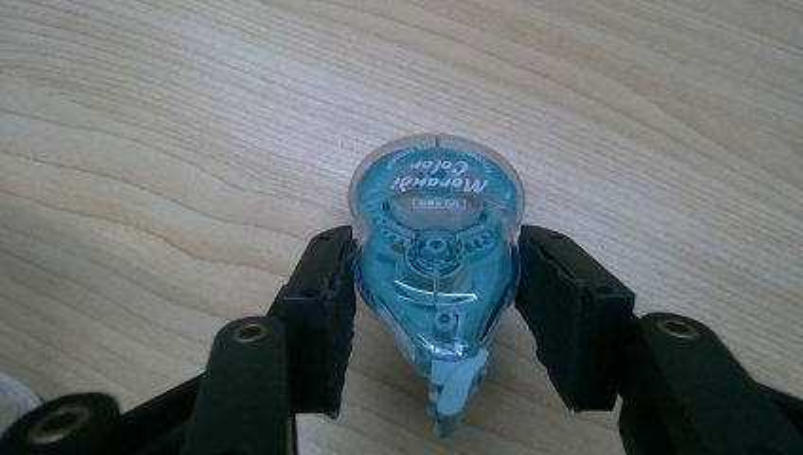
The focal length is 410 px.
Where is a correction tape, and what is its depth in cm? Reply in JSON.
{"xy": [436, 194], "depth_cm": 9.2}
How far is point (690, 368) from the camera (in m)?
0.058
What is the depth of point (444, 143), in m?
0.096
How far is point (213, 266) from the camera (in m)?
0.134
